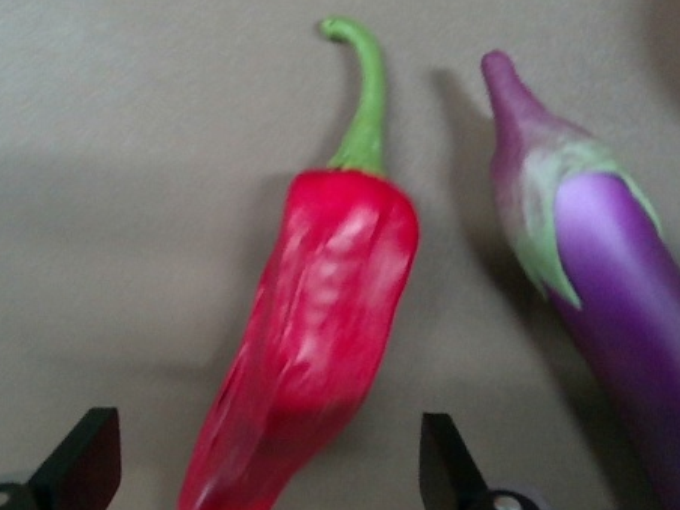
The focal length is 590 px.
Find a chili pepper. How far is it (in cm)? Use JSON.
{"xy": [312, 331], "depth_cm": 15.6}
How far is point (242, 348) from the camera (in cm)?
17.7
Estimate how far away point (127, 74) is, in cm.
18.1
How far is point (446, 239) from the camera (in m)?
0.189
